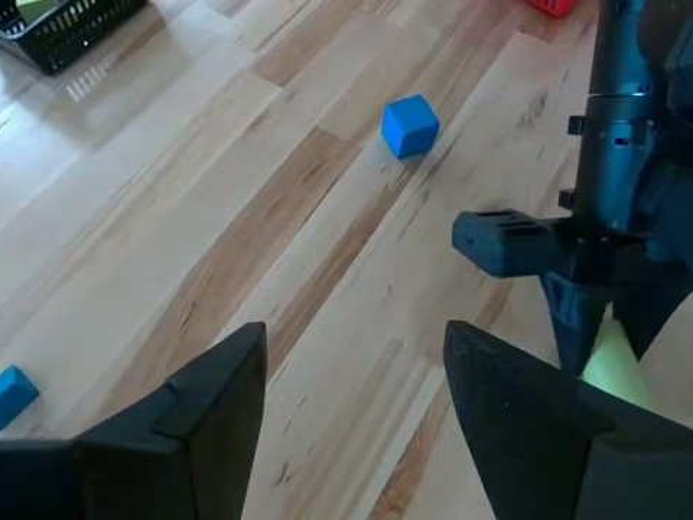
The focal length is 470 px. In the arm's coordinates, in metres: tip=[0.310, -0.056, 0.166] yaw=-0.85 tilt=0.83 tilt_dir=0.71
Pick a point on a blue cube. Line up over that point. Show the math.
Blue cube: pixel (410, 127)
Where the gripper would land: (334, 442)
Error right in the image ≈ 0.056 m
Error up in the image ≈ 0.208 m
Image right, in the arm's axes = (cos(yaw), sin(yaw)) = (cos(-0.85), sin(-0.85)) = (0.660, -0.751)
Image up, in the arm's axes = (-sin(yaw), cos(yaw)) = (0.751, 0.660)
Move = error right × image right + error up × image up = 0.056 × (0.660, -0.751) + 0.208 × (0.751, 0.660) = (0.193, 0.095) m
Goal = tip + move = (0.310, -0.056) + (0.193, 0.095) = (0.503, 0.039) m
Distance to move = √(0.193² + 0.095²) = 0.215 m
Lined up to begin with (within 0.02 m)? 0.215 ≥ 0.02, so no
